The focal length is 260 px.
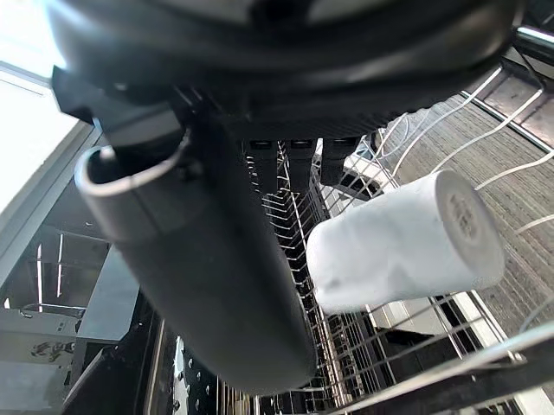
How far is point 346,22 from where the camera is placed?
0.041 m

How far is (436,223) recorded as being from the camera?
0.398 ft

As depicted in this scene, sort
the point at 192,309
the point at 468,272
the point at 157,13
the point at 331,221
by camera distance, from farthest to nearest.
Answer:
1. the point at 331,221
2. the point at 468,272
3. the point at 192,309
4. the point at 157,13

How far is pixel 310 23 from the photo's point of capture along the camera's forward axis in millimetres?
41

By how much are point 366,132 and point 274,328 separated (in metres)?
0.063

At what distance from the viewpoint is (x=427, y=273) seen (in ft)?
0.422

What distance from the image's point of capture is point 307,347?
0.282 ft

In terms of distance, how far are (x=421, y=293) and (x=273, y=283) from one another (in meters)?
0.103

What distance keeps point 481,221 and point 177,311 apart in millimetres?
149

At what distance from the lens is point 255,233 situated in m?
0.062

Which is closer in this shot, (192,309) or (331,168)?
(192,309)

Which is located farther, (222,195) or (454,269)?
(454,269)

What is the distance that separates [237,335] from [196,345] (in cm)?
1.2

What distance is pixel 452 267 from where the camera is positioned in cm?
12.0

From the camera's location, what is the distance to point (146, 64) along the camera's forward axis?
4.5 cm

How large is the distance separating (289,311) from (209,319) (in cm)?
2.3

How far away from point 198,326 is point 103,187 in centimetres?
3.9

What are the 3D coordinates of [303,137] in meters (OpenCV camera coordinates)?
(0.007, -0.023, 0.082)

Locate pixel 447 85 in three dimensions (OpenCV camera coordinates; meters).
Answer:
(0.034, -0.026, 0.053)

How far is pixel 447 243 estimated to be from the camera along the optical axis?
119 mm

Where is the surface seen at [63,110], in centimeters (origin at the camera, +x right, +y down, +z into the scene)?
(-4.1, -1.9, 4.9)

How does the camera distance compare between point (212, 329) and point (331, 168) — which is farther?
point (331, 168)

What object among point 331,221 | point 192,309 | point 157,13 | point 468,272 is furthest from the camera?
point 331,221
